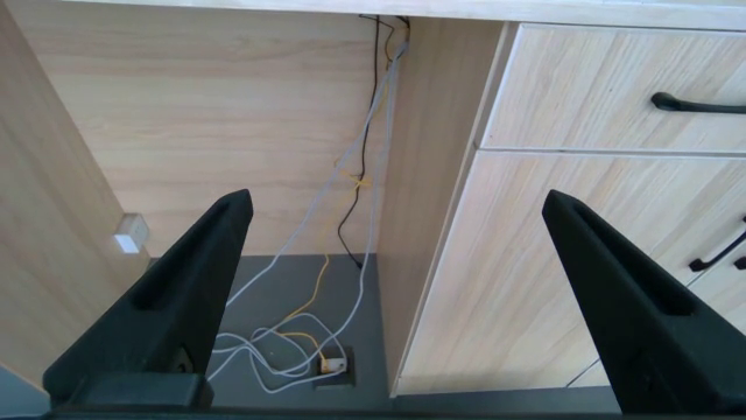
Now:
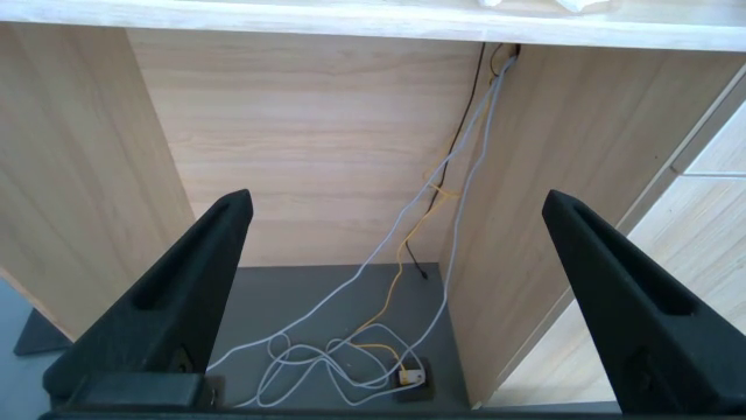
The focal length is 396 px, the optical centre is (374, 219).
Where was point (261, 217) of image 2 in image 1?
[186, 207]
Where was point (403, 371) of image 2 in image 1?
[324, 359]
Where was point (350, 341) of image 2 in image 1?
[276, 329]
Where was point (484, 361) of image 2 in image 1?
[395, 349]
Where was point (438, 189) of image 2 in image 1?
[358, 178]
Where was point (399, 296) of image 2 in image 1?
[331, 287]
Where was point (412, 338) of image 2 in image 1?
[335, 327]
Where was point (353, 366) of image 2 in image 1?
[275, 355]
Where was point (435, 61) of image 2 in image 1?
[334, 47]
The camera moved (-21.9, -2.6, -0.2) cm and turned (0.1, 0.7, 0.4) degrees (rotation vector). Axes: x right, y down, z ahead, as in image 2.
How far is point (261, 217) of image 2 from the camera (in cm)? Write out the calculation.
In image 1: (186, 207)
Lens distortion: small
With the camera's turn undone = (186, 207) rotated by (-0.1, -0.7, -0.4) degrees = (180, 209)
Parallax in x = 180 − 261 = -81 px
Pixels from centre = 180 − 374 = -194 px
Depth = (focal length × move right − pixels from centre × move ahead) / parallax = (396 × (-21.9) − (-194) × (-0.2)) / (-81) = (-8672.4 − 38.8) / (-81) = -8711.2 / (-81) = 107.5 cm
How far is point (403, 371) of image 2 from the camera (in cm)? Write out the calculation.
In image 1: (324, 359)
Lens distortion: small
With the camera's turn undone = (324, 359) rotated by (-0.1, -0.7, -0.4) degrees = (320, 360)
Parallax in x = 320 − 403 = -83 px
Pixels from centre = 320 − 374 = -54 px
Depth = (focal length × move right − pixels from centre × move ahead) / parallax = (396 × (-21.9) − (-54) × (-0.2)) / (-83) = (-8672.4 − 10.8) / (-83) = -8683.2 / (-83) = 104.6 cm
